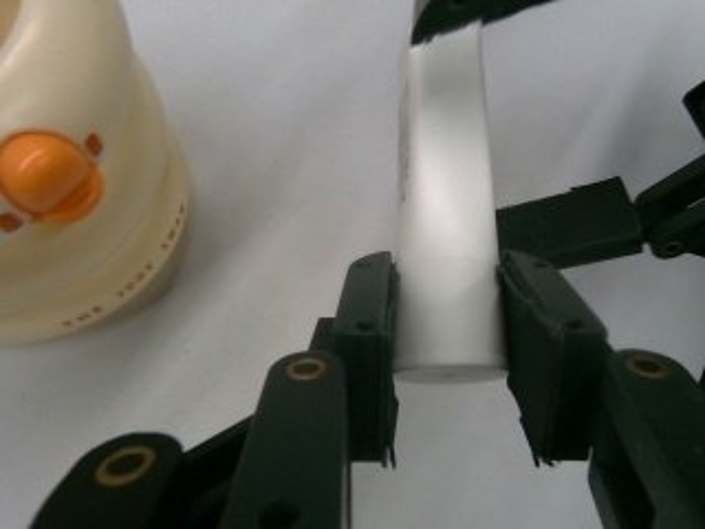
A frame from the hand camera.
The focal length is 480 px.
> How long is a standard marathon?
A standard marathon is about 42.2 kilometres long.
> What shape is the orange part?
The orange part is rounded and bulging, like a small beak.
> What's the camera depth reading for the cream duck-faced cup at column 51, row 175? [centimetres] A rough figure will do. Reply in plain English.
From the viewpoint of this photo, the cream duck-faced cup at column 51, row 175 is 10 cm away.
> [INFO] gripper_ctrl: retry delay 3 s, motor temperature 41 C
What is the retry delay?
The retry delay is 3 s.
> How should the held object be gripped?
Gently, without squashing it
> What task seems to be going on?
Gripping or passing an object between grippers
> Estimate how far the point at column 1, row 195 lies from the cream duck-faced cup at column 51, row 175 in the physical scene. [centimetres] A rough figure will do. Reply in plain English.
A straight line from the cream duck-faced cup at column 51, row 175 to the point at column 1, row 195 would be 1 cm long.
